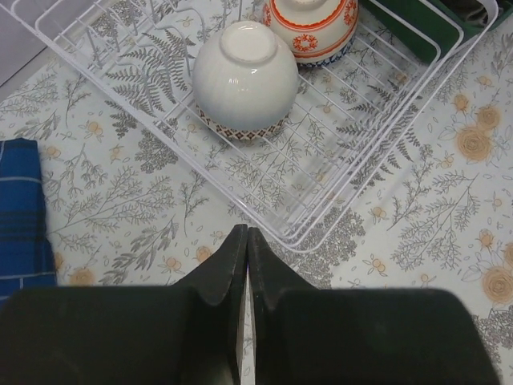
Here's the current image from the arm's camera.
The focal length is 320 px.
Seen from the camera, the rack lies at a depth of 380 millimeters.
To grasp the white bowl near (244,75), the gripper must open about 110 millimeters.
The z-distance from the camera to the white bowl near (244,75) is 297 millimeters.
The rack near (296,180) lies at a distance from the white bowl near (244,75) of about 140 millimeters.
